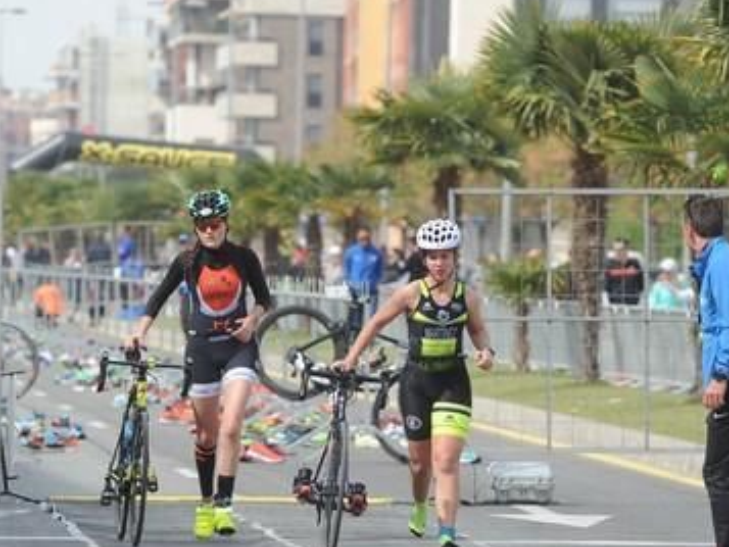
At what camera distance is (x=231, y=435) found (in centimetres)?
1638

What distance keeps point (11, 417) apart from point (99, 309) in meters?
30.7

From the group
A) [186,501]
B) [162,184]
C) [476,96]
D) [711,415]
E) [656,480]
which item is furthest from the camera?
[162,184]

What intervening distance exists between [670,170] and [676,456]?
983cm

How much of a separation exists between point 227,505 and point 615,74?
20596 millimetres

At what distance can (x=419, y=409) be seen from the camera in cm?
1567

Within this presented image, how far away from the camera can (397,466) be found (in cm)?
2357

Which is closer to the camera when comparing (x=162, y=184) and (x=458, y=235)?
(x=458, y=235)

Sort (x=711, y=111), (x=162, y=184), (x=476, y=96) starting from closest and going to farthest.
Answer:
(x=711, y=111) < (x=476, y=96) < (x=162, y=184)

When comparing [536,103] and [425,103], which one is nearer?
[536,103]

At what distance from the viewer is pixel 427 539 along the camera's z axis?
16.9 metres

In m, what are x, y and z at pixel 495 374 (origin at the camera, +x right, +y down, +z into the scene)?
(1.60, 1.24, 34.92)

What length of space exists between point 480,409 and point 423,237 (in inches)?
656

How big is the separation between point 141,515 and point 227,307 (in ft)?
4.42

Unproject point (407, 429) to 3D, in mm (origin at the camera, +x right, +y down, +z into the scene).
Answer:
(238, 869, 15828)

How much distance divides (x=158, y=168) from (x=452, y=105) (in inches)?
1168

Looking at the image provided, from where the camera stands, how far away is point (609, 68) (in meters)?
36.6

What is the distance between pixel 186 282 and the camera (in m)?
16.8

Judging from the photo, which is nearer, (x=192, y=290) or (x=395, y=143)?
(x=192, y=290)

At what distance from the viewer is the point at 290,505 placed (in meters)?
19.5

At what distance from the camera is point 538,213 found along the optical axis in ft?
139

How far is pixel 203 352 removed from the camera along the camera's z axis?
1665 centimetres

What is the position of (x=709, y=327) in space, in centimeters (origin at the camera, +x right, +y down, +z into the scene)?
(180, 28, 1478)
